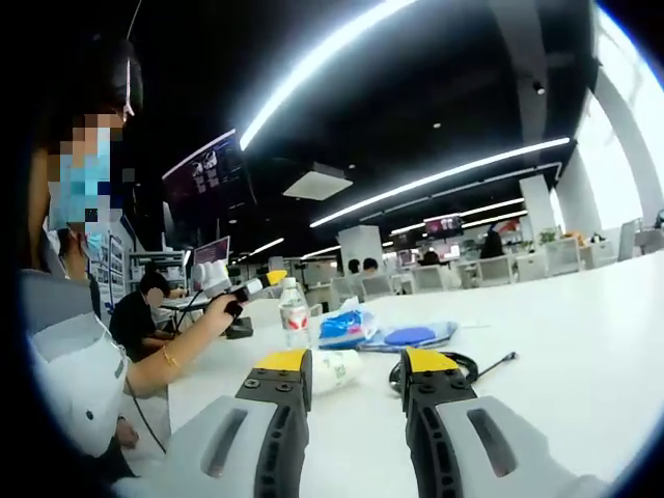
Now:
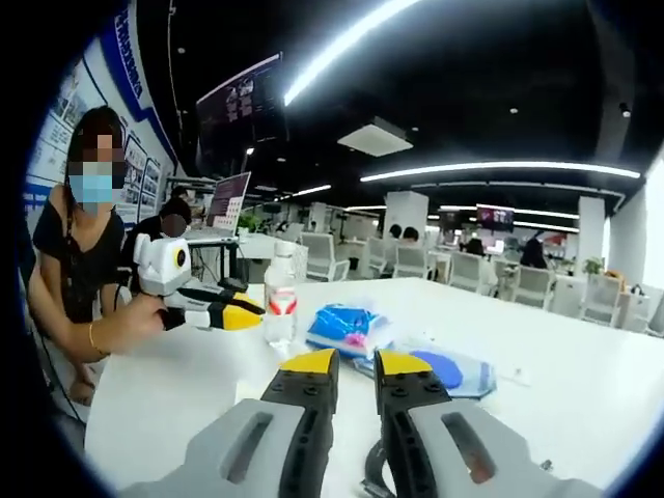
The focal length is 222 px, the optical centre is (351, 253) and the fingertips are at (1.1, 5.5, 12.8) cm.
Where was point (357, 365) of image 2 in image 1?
[361, 347]
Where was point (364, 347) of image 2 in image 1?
[361, 331]
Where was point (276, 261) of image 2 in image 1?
[285, 293]
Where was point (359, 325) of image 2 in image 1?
[353, 320]
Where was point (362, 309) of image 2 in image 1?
[351, 310]
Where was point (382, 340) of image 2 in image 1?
[372, 325]
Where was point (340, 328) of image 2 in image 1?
[341, 326]
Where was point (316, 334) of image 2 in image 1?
[325, 337]
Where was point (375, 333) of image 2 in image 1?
[366, 322]
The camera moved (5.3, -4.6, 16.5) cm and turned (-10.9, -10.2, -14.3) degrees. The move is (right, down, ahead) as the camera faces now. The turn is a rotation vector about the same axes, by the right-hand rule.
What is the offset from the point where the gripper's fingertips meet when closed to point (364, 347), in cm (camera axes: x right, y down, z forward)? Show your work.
Match in image 1: (361, 331)
Lens distortion: small
With the camera's turn undone = (361, 331) rotated by (10.9, 10.2, 14.3) degrees = (386, 292)
Disparity in y = 292 - 347 = -55 px
Pixels from centre = 292 - 253 = 39 px
Depth = (focal length * move down - pixels from centre * move ahead) / disparity = (222 * (-4.6) - 39 * 16.5) / (-55) = (-1021.2 - 643.5) / (-55) = -1664.7 / (-55) = 30.3 cm
Right of the camera ~ 1.9 cm
Down from the camera ~ 13.6 cm
From the fingertips = (right, down, depth) - fingertips = (1.9, 13.6, 30.3) - (1.1, 5.5, 12.8) = (0.8, 8.1, 17.5) cm
Is that point where the fingertips would close? no
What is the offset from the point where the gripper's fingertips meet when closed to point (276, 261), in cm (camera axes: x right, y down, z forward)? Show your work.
Match in image 1: (285, 293)
Lens distortion: small
With the camera's turn undone = (285, 293) rotated by (10.9, 10.2, 14.3) degrees = (324, 238)
Disparity in x = 324 - 276 = 48 px
Pixels from centre = 324 - 351 = -27 px
Depth = (focal length * move right - pixels from centre * move ahead) / disparity = (222 * 5.3 - (-27) * 16.5) / 48 = (1176.6 - (-445.5)) / 48 = 1622.1 / 48 = 33.8 cm
Right of the camera ~ -11.9 cm
Down from the camera ~ 1.3 cm
From the fingertips = (right, down, depth) - fingertips = (-11.9, 1.3, 33.8) - (1.1, 5.5, 12.8) = (-13.0, -4.2, 21.0) cm
Is that point where the fingertips would close? no
